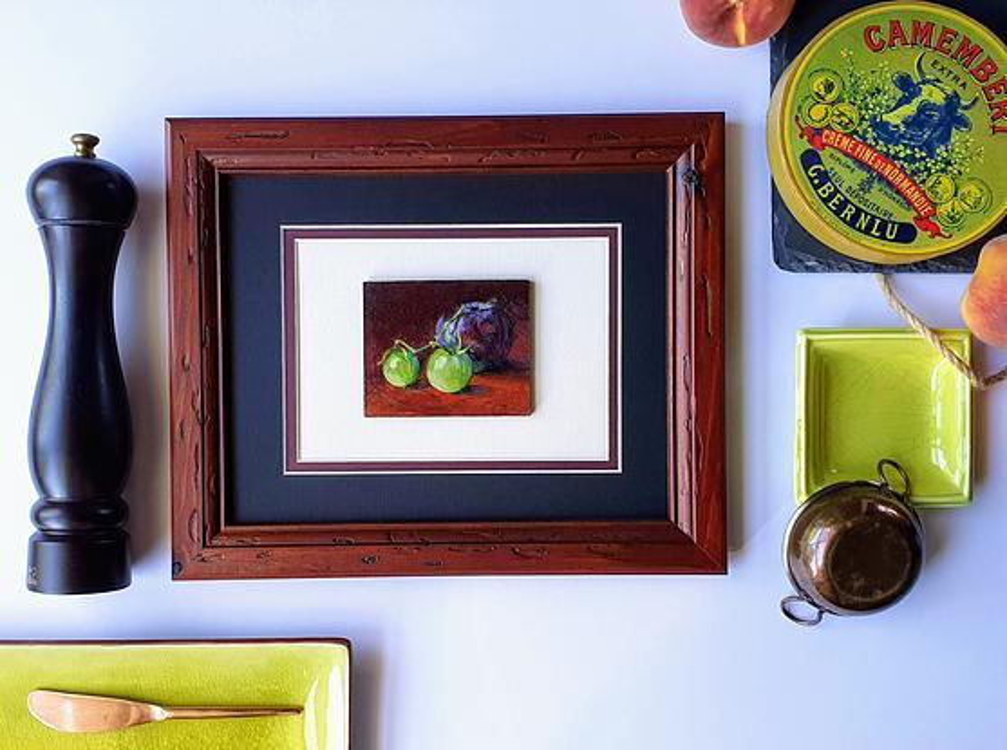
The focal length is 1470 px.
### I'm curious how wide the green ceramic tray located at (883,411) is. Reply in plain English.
roughly 9.1cm

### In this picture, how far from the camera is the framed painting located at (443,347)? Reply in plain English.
I'd say 69.9cm.

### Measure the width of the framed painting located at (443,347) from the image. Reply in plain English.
Roughly 26.0cm.

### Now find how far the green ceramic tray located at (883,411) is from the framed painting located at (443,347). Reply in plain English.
21.2cm or so.

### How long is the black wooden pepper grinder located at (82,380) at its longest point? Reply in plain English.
Somewhere around 20.9cm.

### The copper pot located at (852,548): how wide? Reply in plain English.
Probably around 6.3cm.

